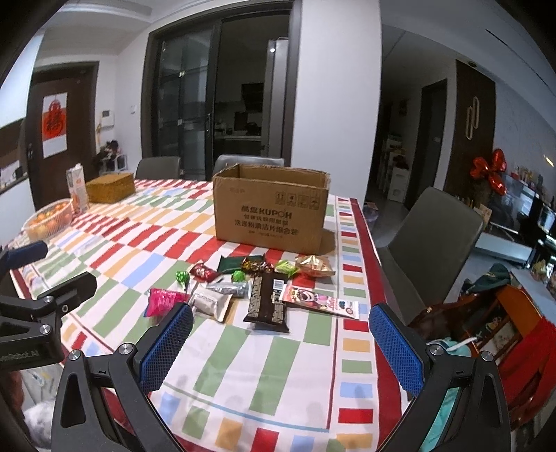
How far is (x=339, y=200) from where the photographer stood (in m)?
0.775

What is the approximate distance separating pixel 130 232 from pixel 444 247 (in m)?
0.967

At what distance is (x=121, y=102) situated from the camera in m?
1.468

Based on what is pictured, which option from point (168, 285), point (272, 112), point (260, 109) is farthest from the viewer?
point (260, 109)

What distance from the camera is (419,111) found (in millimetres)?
2445

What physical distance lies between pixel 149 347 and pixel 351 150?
62.04 inches

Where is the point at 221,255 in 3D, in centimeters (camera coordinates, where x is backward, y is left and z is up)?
(-41.2, 11.7, -3.1)

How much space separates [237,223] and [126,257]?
0.884 feet

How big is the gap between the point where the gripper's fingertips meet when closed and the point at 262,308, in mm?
169

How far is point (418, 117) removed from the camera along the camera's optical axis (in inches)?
96.89

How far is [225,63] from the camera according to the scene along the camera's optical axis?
286.3 centimetres

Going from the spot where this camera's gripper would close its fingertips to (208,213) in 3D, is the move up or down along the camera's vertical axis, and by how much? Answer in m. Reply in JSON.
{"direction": "up", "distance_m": 0.113}

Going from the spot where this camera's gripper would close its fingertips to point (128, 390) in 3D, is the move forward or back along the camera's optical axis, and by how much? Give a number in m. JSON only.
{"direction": "back", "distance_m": 0.088}

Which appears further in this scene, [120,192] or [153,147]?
[153,147]

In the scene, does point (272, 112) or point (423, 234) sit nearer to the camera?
point (423, 234)

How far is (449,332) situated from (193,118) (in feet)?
7.165

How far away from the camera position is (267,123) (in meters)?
1.650

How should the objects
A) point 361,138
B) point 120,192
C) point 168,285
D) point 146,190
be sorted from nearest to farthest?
1. point 168,285
2. point 120,192
3. point 146,190
4. point 361,138

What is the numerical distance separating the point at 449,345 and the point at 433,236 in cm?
41.1

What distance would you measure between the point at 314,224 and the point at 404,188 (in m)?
3.473

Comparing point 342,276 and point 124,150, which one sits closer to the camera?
point 342,276

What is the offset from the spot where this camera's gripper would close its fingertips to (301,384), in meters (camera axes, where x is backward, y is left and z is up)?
(-0.075, -0.022, -0.130)

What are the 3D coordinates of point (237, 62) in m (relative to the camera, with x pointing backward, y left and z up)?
(-2.814, 0.774, 3.184)

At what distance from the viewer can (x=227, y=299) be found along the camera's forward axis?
30.5 cm

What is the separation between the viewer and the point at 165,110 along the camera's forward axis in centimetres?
158.9

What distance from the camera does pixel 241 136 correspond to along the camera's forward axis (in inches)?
131.58

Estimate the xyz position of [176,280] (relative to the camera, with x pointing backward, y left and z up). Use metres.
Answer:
(-0.343, 0.186, -0.073)
